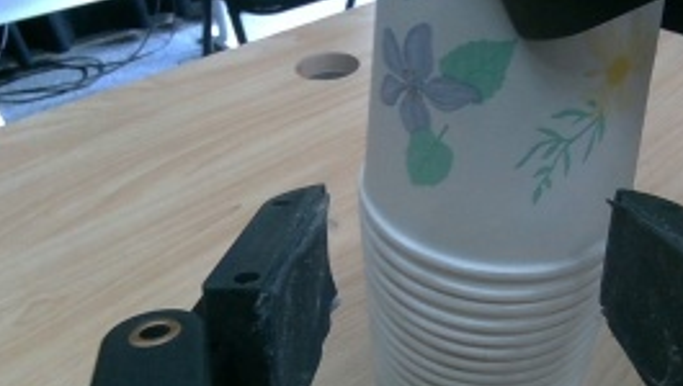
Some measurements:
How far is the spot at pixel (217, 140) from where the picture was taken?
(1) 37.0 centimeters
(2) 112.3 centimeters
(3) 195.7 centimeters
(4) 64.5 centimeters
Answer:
1
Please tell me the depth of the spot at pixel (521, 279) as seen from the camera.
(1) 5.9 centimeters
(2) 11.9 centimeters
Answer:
2
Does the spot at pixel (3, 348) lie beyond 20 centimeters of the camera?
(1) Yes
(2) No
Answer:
1
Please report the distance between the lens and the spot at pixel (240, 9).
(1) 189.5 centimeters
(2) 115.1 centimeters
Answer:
2
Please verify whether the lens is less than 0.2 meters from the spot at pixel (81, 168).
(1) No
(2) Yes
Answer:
1
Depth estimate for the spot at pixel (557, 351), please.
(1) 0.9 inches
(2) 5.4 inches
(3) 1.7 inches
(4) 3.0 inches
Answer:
2
